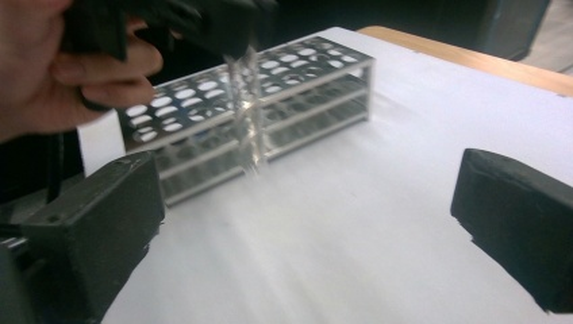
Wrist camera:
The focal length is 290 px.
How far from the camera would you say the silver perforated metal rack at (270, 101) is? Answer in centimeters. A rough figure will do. 26 centimetres
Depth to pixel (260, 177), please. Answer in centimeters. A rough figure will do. 29 centimetres
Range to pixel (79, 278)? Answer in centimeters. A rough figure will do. 5 centimetres
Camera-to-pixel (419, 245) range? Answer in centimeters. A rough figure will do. 21 centimetres
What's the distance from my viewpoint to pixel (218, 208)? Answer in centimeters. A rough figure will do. 26 centimetres
